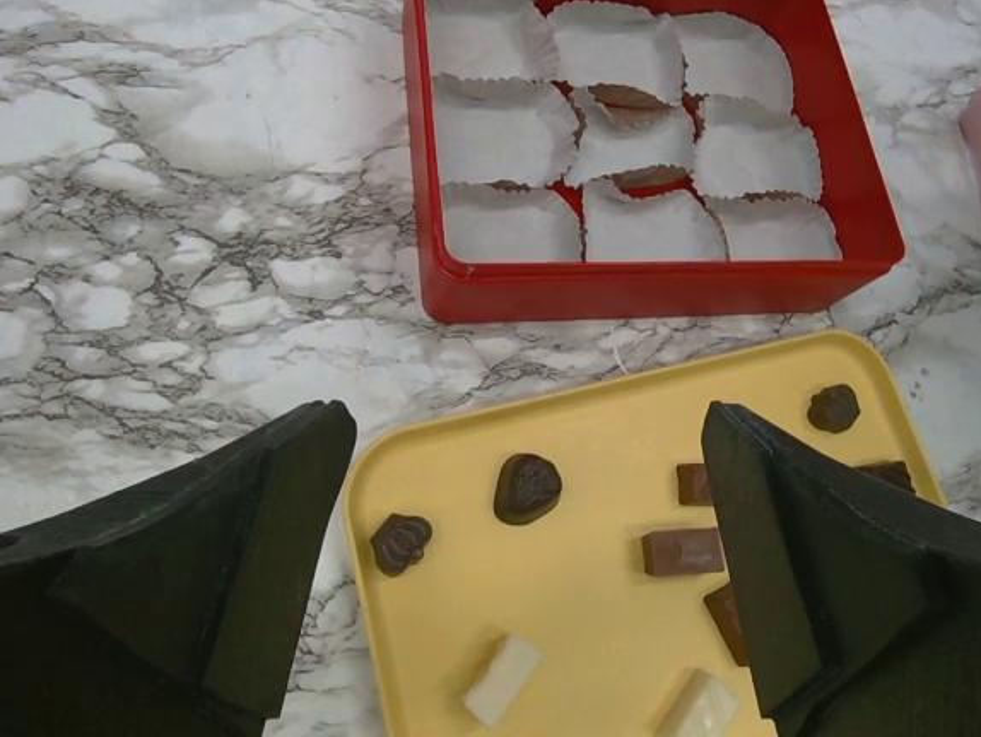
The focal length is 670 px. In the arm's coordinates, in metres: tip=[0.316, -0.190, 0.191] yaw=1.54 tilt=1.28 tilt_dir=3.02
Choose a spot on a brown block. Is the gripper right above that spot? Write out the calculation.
Brown block: pixel (684, 551)
Spot straight below the gripper: (432, 517)
Error right in the picture ≈ 0.115 m
Error up in the picture ≈ -0.014 m
Picture right, in the arm's axes = (cos(yaw), sin(yaw)) = (cos(1.54), sin(1.54)) = (0.031, 1.000)
Picture up, in the arm's axes = (-sin(yaw), cos(yaw)) = (-1.000, 0.031)
Move = error right × picture right + error up × picture up = 0.115 × (0.031, 1.000) + (-0.014) × (-1.000, 0.031) = (0.018, 0.115) m
Target = tip + move = (0.316, -0.190) + (0.018, 0.115) = (0.334, -0.075) m
Distance to move = √(0.018² + 0.115²) = 0.116 m
Lined up (within 0.02 m)? 0.116 ≥ 0.02, so no
